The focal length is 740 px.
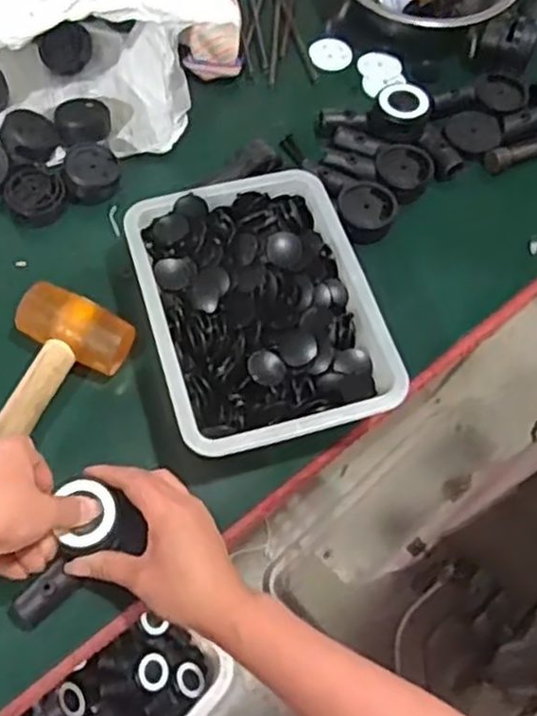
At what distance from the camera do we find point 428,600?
1.273m

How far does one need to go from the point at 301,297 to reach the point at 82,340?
0.183 m

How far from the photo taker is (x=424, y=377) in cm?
66.4

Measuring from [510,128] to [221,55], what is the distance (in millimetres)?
301

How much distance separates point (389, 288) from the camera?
2.307ft

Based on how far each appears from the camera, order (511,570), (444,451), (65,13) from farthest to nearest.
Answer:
(444,451)
(511,570)
(65,13)

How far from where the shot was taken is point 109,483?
0.528m

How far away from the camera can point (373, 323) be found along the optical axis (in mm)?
593

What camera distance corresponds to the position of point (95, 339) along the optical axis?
1.924 feet

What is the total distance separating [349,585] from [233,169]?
897mm

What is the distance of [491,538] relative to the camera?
3.710 feet

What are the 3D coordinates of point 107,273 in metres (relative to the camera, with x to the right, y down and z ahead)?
(-0.148, -0.078, 0.664)

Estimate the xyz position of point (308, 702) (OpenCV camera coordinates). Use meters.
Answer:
(0.022, 0.199, 0.446)

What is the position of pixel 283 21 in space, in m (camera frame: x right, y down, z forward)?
(0.016, -0.378, 0.811)

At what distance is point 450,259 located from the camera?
2.297ft

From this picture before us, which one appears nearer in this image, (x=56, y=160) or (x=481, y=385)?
(x=56, y=160)

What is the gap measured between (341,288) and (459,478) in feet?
3.050

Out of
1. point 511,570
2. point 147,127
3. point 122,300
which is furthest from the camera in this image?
point 511,570

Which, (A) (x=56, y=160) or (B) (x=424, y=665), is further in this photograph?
(B) (x=424, y=665)

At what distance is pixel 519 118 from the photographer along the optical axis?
29.25 inches

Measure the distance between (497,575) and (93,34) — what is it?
0.972m

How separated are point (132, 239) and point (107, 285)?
70 millimetres

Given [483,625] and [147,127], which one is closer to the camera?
[147,127]
